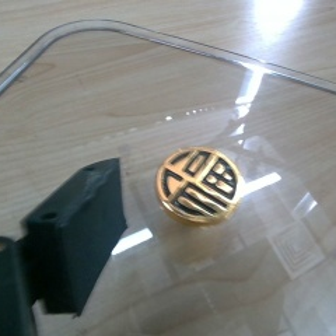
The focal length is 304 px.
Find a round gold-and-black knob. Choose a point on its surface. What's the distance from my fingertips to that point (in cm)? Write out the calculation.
Where the fingertips would meet: at (237, 185), depth ~ 11.2 cm
Round gold-and-black knob: at (198, 185), depth ~ 11.3 cm
Ahead = object depth - fingertip depth = 11.3 - 11.2 = 0.1 cm
Right of the fingertips ~ -1.5 cm
Down from the fingertips ~ 0.0 cm
Straight-line distance = sqrt(ahead**2 + right**2 + down**2) = sqrt(0.1**2 + (-1.5)**2 + 0.0**2) = 1.5 cm
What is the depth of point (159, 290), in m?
0.121
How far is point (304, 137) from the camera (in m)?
0.180
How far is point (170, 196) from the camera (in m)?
0.109
